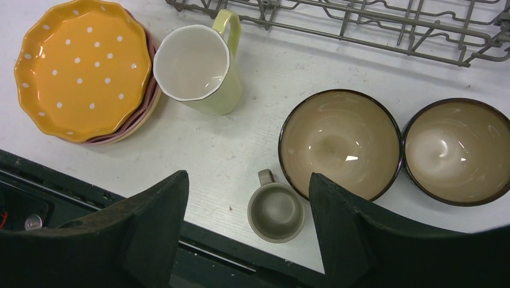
If horizontal pixel positions are counted from the image's left edge, is the pale yellow mug seen at <195, 66>'s value larger or smaller than the gripper's? Smaller.
If the image were mistakenly rotated 180 degrees, which side of centre would the orange dotted plate seen at <82, 69> land on, left or right? Right.
